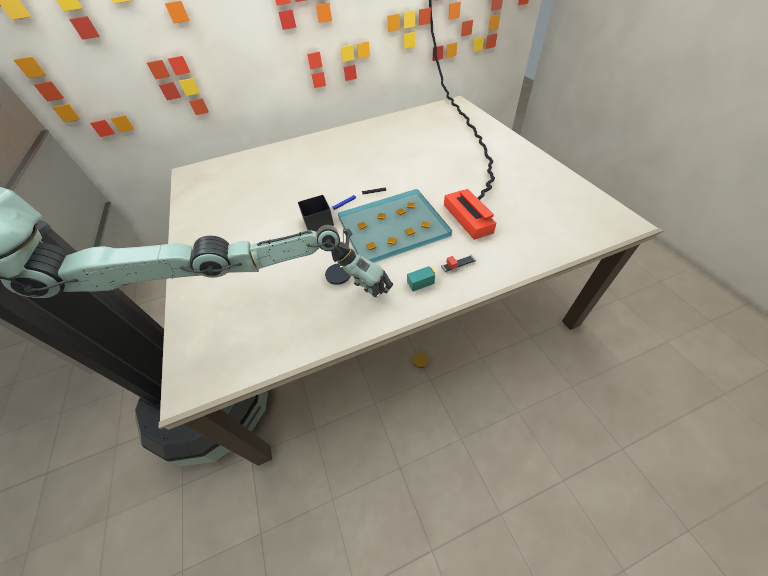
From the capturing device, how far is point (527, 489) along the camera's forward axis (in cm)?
140.3

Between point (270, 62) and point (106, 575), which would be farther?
point (270, 62)

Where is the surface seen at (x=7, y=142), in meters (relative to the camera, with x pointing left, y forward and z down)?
(1.668, 1.440, -0.645)

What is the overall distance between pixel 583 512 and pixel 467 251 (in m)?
1.178

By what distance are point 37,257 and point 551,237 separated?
5.325ft

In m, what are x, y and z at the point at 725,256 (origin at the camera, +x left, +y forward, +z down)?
(-2.022, 1.924, -0.186)

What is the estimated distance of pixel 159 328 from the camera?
1.376 metres

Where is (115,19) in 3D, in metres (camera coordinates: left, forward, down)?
(1.302, 1.576, -1.302)

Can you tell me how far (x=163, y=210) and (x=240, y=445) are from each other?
71.91 inches

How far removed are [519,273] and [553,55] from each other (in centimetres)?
234.4

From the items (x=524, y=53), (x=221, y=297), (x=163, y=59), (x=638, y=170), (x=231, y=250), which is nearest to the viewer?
(x=231, y=250)

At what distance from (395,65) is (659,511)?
2768 millimetres

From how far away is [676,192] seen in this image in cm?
205.2

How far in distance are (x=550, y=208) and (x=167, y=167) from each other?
2.288 metres

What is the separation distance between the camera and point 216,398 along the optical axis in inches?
38.83

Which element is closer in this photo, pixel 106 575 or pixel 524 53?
pixel 106 575

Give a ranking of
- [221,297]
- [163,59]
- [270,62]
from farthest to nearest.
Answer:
[270,62], [163,59], [221,297]

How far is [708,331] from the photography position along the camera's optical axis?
5.910 feet

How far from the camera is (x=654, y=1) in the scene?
1.833m

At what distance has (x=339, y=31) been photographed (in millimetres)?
1944

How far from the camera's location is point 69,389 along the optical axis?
1863 mm

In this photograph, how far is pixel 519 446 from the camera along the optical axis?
4.953ft

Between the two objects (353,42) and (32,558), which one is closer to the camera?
(32,558)
